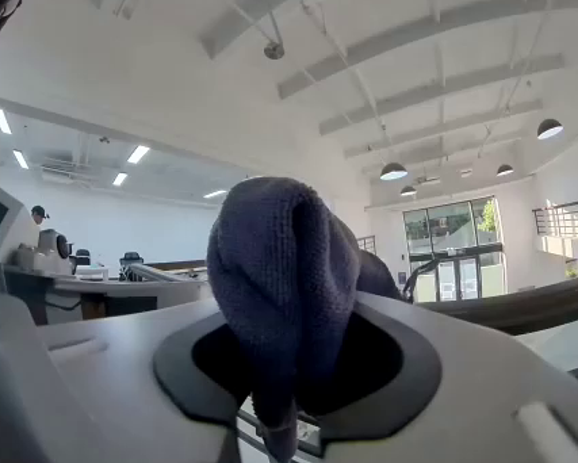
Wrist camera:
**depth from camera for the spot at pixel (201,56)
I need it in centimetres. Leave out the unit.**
181

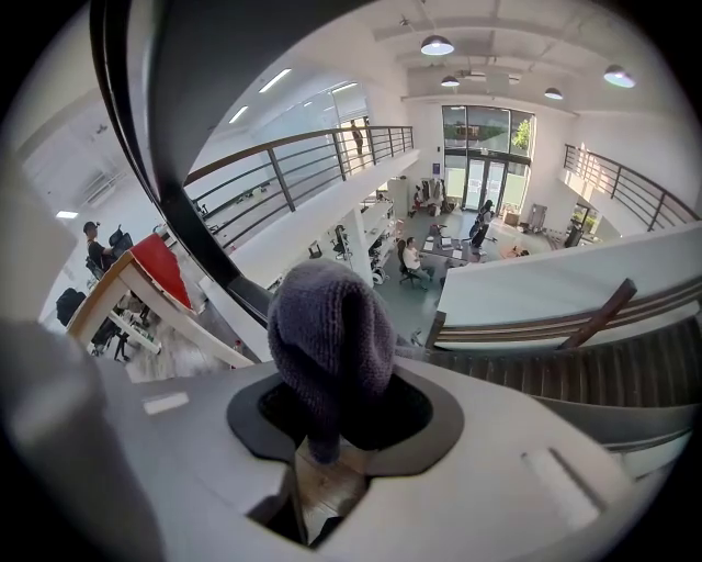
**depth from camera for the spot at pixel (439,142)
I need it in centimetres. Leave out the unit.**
446

